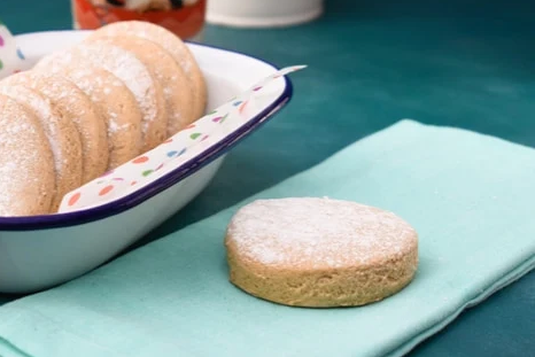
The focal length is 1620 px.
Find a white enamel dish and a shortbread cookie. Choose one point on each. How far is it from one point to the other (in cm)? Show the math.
White enamel dish: pixel (37, 233), depth ≈ 59.0 cm
Shortbread cookie: pixel (319, 253), depth ≈ 60.2 cm
Offset across the image ≈ 10.5 cm
Depth offset = 60.2 − 59.0 = 1.2 cm
Distance = √(offset across the image² + depth offset²) = √(10.5² + 1.2²) = 10.6 cm
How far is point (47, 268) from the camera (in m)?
0.608
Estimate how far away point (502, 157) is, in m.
0.731
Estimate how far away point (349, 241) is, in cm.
61.0
